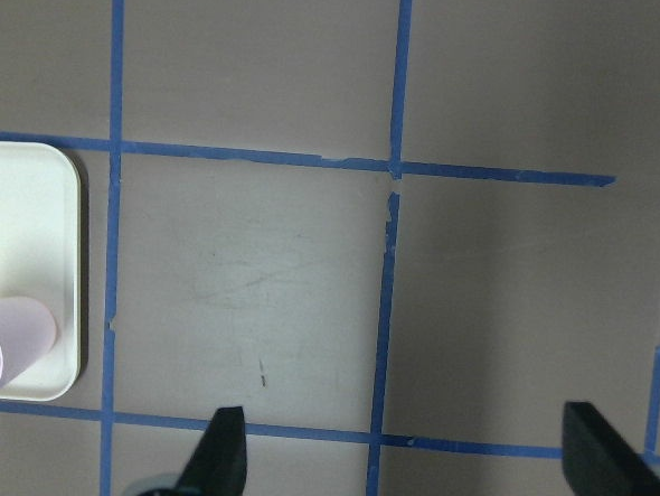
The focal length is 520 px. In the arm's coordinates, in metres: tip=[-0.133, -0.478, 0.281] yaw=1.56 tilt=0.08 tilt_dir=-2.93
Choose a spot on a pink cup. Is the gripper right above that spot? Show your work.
Pink cup: pixel (28, 328)
Spot straight below the gripper: (384, 284)
Offset right in the image ≈ -0.289 m
Offset up in the image ≈ -0.024 m
Image right, in the arm's axes = (cos(yaw), sin(yaw)) = (cos(1.56), sin(1.56)) = (0.011, 1.000)
Image up, in the arm's axes = (-sin(yaw), cos(yaw)) = (-1.000, 0.011)
Move = offset right * image right + offset up * image up = -0.289 * (0.011, 1.000) + (-0.024) * (-1.000, 0.011) = (0.021, -0.289) m
Target = tip + move = (-0.133, -0.478) + (0.021, -0.289) = (-0.112, -0.767) m
Distance to move = sqrt(0.021^2 + (-0.289)^2) = 0.290 m
Lined up (within 0.02 m)? 0.290 >= 0.02, so no
